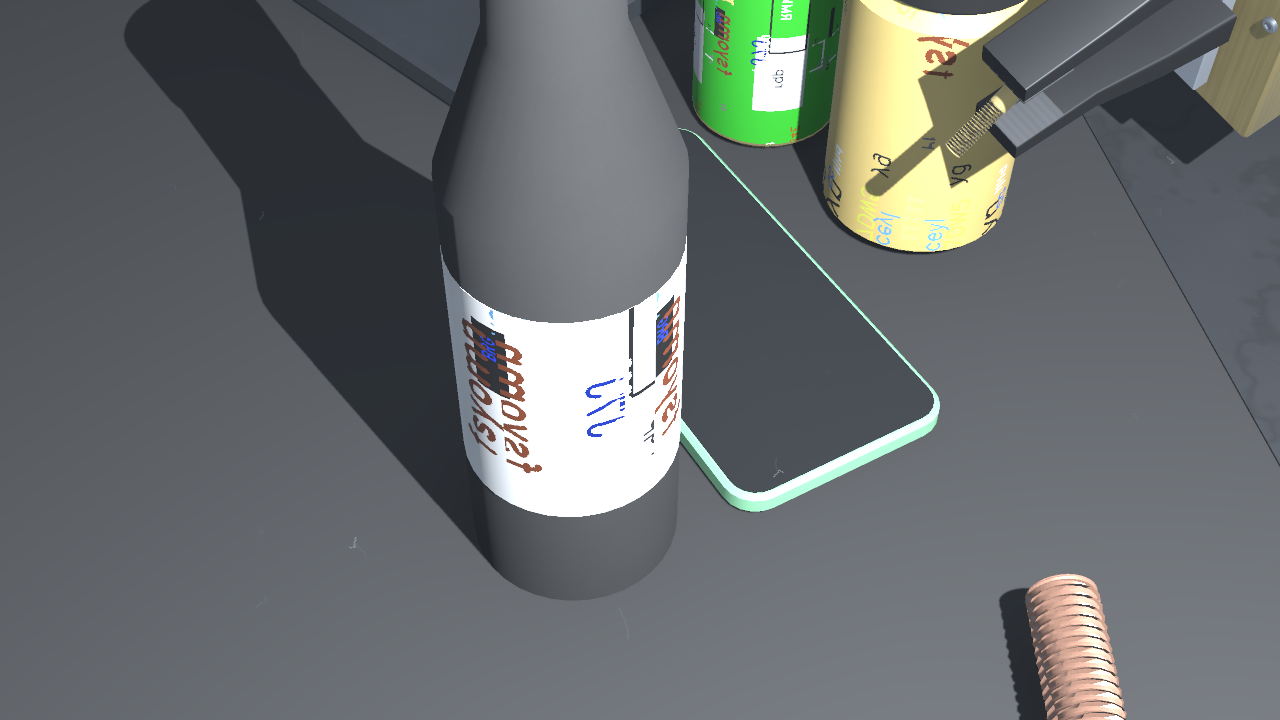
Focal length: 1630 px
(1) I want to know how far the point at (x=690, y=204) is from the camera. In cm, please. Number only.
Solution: 56.1
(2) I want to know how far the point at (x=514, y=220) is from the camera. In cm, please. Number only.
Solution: 35.8
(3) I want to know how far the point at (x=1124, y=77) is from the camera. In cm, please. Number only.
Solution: 46.9
